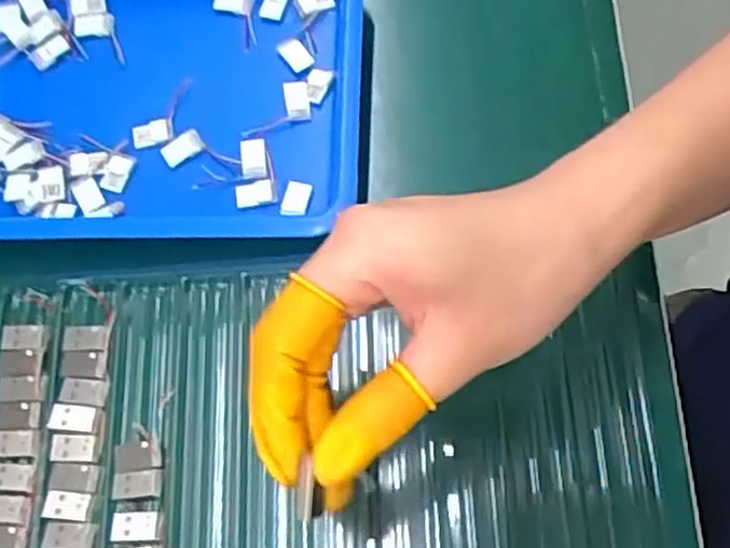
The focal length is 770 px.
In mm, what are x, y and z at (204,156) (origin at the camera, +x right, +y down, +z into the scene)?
(-79, -57, 389)

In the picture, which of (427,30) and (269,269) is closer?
(269,269)

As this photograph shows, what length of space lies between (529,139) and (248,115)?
142 millimetres

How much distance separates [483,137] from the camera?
1.282ft

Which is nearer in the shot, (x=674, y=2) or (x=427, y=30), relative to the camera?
(x=427, y=30)

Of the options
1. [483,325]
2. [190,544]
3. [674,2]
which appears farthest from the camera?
[674,2]

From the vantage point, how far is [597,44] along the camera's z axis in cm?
40.5

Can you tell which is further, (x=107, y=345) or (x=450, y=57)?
(x=450, y=57)

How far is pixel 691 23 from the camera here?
1612mm

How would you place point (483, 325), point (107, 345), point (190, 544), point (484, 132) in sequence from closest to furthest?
point (483, 325), point (190, 544), point (107, 345), point (484, 132)

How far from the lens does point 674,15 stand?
160.9 cm

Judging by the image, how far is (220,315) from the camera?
14.04 inches

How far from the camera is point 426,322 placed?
0.227 metres

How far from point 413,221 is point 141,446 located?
0.588ft

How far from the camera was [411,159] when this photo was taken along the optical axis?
0.392m

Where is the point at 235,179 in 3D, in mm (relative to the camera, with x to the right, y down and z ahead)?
(-63, -46, 386)

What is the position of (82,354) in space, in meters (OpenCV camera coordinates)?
(-0.128, 0.037, 0.354)

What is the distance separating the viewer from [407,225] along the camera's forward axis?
223 mm

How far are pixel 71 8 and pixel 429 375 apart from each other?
0.322 metres

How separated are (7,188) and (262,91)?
13.5 cm

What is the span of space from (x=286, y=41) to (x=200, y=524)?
245mm

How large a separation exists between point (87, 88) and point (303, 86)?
113 millimetres

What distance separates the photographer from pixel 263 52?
0.414 m
